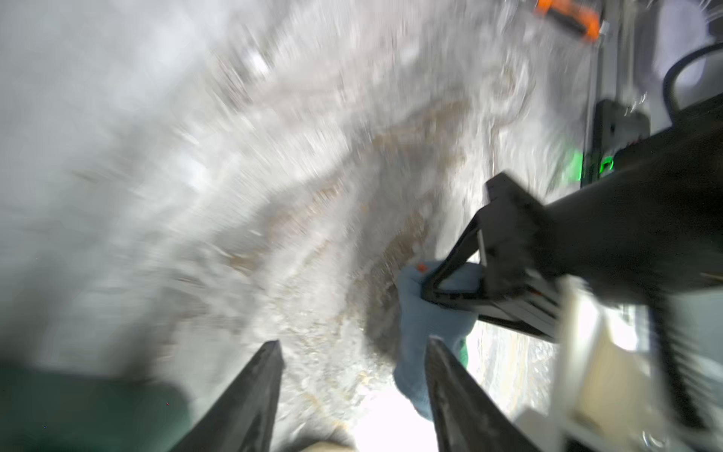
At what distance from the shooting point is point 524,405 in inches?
9.65

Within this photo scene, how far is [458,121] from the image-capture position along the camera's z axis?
31.2 cm

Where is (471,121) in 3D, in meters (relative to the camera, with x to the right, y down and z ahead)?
(0.143, -0.105, 0.314)

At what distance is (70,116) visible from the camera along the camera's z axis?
0.252m

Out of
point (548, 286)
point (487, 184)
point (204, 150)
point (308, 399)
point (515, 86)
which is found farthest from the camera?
point (515, 86)

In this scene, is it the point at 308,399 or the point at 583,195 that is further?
the point at 308,399

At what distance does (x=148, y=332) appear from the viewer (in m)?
0.218

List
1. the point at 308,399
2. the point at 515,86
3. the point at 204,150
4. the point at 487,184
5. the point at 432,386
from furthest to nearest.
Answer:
the point at 515,86, the point at 204,150, the point at 308,399, the point at 487,184, the point at 432,386

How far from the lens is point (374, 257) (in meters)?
0.259

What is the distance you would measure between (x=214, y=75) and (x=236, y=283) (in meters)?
0.215

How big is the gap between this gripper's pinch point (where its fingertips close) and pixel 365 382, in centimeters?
16.6

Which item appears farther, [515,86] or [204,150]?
[515,86]

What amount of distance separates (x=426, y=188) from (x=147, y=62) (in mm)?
332

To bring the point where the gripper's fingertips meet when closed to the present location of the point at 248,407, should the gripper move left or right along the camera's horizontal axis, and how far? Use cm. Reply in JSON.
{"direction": "left", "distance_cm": 2.7}

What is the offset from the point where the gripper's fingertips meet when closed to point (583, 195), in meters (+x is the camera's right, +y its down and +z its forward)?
(0.117, -0.059, 0.035)

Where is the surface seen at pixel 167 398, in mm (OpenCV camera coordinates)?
(-154, 142, 208)

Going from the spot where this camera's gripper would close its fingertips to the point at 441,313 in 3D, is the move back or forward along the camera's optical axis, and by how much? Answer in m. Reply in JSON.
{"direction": "forward", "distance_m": 0.103}

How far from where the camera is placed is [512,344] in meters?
0.257

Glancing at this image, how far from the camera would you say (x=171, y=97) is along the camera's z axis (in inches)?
10.66

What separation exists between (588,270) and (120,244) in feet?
1.128

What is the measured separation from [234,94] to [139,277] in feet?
0.636

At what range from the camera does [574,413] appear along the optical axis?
104 mm

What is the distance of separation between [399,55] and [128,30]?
312mm

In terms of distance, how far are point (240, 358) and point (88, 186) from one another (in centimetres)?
20.8

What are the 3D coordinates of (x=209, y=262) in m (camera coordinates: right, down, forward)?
(-0.136, 0.044, 0.237)

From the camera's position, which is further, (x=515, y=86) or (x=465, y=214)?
(x=515, y=86)

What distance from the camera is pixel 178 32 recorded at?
0.290 meters
